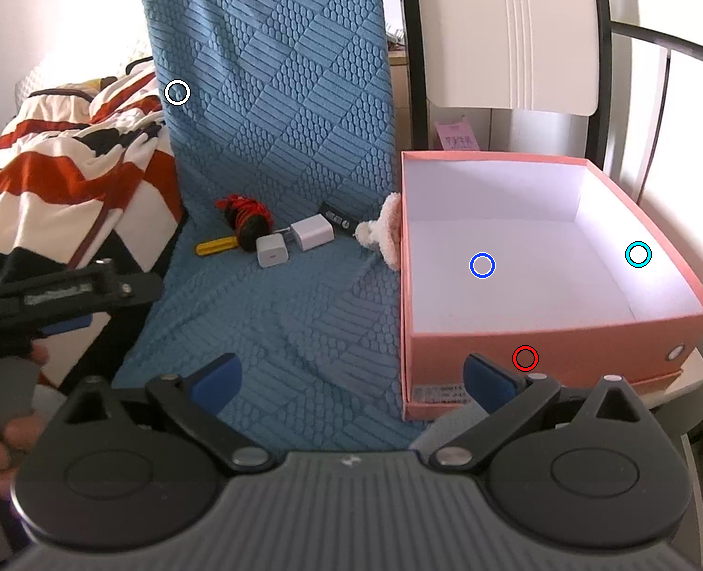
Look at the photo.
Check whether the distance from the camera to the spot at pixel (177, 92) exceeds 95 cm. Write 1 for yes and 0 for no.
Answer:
0
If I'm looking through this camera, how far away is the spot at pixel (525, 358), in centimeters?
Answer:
21 cm.
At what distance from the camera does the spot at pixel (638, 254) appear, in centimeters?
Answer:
32 cm.
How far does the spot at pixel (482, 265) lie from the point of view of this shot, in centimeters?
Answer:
43 cm.
